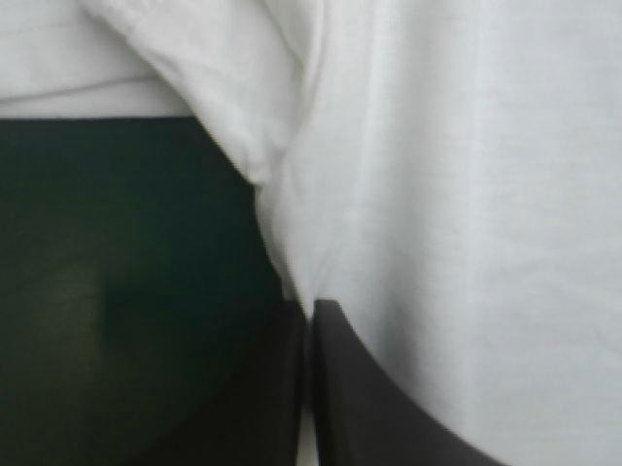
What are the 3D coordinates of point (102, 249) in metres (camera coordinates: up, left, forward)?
(-0.010, 0.050, 0.118)

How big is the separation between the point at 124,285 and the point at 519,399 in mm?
108

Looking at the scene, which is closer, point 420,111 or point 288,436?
point 288,436

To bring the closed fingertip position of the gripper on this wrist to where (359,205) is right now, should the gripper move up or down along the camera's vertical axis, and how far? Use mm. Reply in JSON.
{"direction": "up", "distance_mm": 33}

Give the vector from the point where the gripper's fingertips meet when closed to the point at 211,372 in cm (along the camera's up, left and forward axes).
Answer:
(-1.0, 2.6, 0.3)

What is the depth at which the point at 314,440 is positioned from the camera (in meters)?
0.118

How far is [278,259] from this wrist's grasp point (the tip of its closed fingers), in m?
0.021

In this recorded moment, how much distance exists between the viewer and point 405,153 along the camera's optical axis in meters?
0.127

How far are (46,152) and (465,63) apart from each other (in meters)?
0.107

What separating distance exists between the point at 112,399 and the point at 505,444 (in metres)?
0.105

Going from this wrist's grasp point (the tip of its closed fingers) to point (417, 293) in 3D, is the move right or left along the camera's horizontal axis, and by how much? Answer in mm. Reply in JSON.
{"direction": "right", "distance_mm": 27}

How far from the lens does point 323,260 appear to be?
0.412ft

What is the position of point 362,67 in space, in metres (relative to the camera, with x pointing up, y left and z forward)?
(0.037, -0.014, 0.125)

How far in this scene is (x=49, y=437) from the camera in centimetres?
12.3

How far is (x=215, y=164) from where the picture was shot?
118 mm

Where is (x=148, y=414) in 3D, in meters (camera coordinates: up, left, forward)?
(-0.052, 0.040, 0.123)

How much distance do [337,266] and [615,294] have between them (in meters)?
0.075

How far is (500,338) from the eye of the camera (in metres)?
0.129

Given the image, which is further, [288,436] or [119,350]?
[119,350]

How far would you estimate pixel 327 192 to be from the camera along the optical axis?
124 mm

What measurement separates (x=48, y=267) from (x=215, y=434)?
75mm

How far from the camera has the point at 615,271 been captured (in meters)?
0.130

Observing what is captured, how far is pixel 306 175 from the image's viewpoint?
0.398 ft

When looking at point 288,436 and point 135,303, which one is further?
point 135,303

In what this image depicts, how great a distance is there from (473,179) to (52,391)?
0.395 feet
